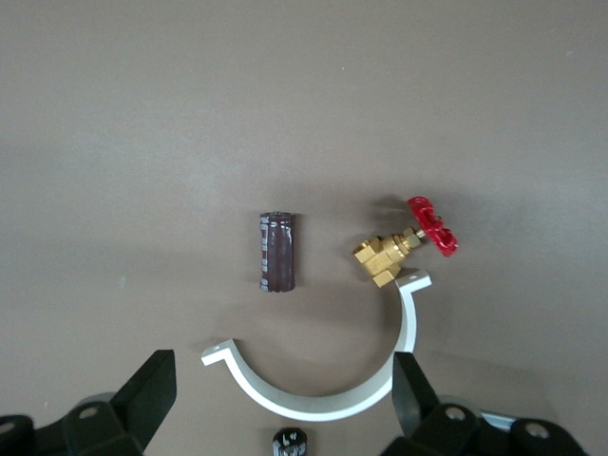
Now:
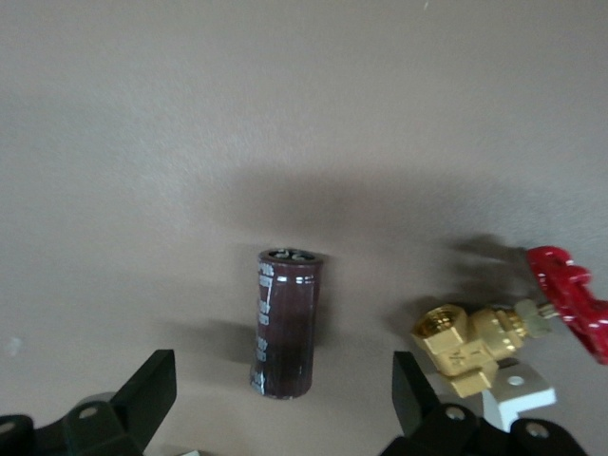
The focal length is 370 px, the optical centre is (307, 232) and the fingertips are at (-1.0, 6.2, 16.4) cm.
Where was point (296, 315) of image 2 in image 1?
[282, 244]
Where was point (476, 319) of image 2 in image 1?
[383, 242]
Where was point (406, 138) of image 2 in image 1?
[338, 142]
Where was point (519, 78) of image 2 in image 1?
[399, 105]
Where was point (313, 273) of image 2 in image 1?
[290, 219]
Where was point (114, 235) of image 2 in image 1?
[176, 211]
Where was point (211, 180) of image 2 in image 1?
[230, 175]
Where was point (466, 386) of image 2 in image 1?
[381, 279]
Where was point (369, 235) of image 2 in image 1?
[322, 200]
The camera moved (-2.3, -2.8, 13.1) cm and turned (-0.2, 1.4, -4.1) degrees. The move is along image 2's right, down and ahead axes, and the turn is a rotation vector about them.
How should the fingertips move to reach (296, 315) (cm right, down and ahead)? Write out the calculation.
Match in image 1: (282, 244)
Lens distortion: small
Without the rotation = (282, 244) rotated by (0.2, -1.4, 4.1) degrees = (272, 241)
Disparity in y = 241 - 315 = -74 px
Pixels from centre = 241 - 232 = 9 px
Depth = (focal length * move down - pixels from centre * move ahead) / disparity = (370 * (-2.8) - 9 * 13.1) / (-74) = (-1036 - 117.9) / (-74) = -1153.9 / (-74) = 15.6 cm
Right of the camera = (x - centre x) * depth / focal length = (296 - 307) * 15.6 / 370 = -0.5 cm
Down from the camera = (y - centre y) * depth / focal length = (315 - 232) * 15.6 / 370 = 3.5 cm
From the fingertips = (right, down, depth) - fingertips = (-0.5, 3.5, 15.6) - (-1.0, 6.2, 16.4) = (0.5, -2.7, -0.8) cm
If I closed now, would that point be between the fingertips? no
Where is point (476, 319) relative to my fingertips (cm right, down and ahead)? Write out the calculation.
Match in image 1: (383, 242)
Lens distortion: small
Without the rotation = (383, 242) rotated by (0.2, -1.4, 4.1) degrees = (373, 246)
Disparity in x = 373 - 476 = -103 px
Pixels from centre = 373 - 307 = 66 px
Depth = (focal length * move right - pixels from centre * move ahead) / disparity = (370 * (-2.3) - 66 * 13.1) / (-103) = (-851 - 864.6) / (-103) = -1715.6 / (-103) = 16.7 cm
Right of the camera = (x - centre x) * depth / focal length = (476 - 307) * 16.7 / 370 = 7.6 cm
Down from the camera = (y - centre y) * depth / focal length = (319 - 232) * 16.7 / 370 = 3.9 cm
From the fingertips = (right, down, depth) - fingertips = (7.6, 3.9, 16.7) - (-1.0, 6.2, 16.4) = (8.6, -2.3, 0.3) cm
If I closed now, would that point be between the fingertips? no
